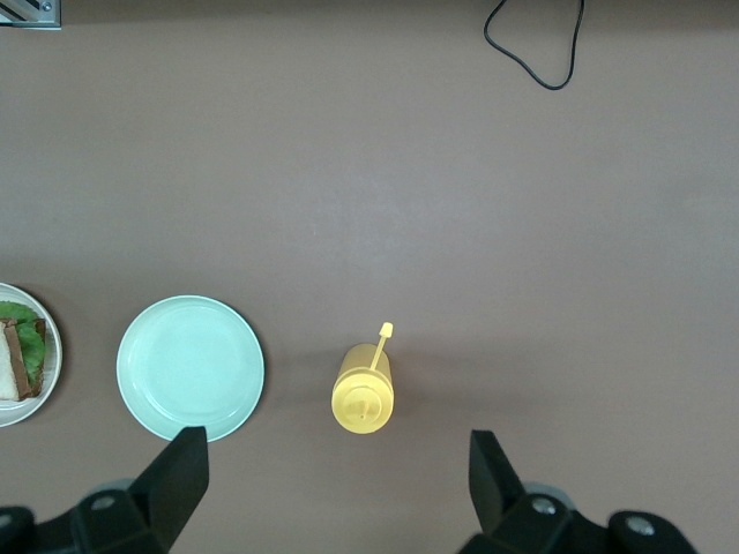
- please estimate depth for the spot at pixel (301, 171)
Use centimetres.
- approximately 60.3 centimetres
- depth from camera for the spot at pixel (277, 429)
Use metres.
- approximately 0.613 metres
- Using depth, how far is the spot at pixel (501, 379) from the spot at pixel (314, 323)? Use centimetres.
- approximately 26.4 centimetres
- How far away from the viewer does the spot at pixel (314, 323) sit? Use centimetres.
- approximately 60.7 centimetres
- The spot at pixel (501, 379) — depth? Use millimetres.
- approximately 602 millimetres
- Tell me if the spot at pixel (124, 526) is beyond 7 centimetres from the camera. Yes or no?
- yes
